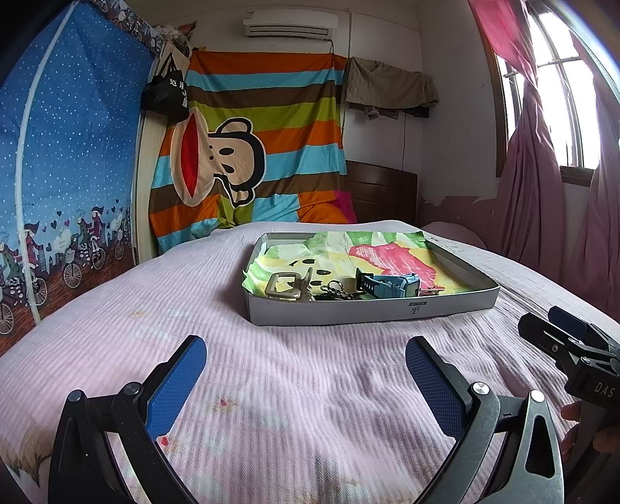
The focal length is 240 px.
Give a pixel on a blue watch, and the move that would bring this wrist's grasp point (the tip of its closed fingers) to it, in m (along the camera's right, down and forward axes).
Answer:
(391, 286), offset (0.096, -0.017, 0.123)

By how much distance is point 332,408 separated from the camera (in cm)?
16.0

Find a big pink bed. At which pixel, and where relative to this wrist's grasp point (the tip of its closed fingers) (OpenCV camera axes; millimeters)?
(271, 388), offset (-25, 53, 31)

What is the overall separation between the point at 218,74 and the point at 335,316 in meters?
1.929

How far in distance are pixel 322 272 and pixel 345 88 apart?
1.806 m

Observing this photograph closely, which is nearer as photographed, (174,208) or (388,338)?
(388,338)

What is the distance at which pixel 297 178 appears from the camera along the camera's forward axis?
1.468 metres

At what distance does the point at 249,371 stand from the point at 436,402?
0.137 metres

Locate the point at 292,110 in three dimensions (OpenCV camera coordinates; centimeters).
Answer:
(-10.1, -116.7, 145.8)

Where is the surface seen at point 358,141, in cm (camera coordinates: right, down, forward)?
(40.8, -100.5, 164.3)

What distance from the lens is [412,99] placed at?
1416 mm

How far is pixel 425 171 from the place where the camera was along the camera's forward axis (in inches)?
65.21

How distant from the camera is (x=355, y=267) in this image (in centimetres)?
39.3

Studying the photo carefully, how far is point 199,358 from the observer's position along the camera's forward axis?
10.0cm

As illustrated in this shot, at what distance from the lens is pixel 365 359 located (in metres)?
0.212

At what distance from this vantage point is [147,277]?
0.237m

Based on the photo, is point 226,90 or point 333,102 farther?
point 333,102

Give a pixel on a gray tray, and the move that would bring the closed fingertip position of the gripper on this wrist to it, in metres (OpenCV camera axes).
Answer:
(372, 310), offset (0.069, 0.007, 0.108)

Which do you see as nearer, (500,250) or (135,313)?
(135,313)

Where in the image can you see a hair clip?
(287, 287)

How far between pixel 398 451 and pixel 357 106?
6.597 ft
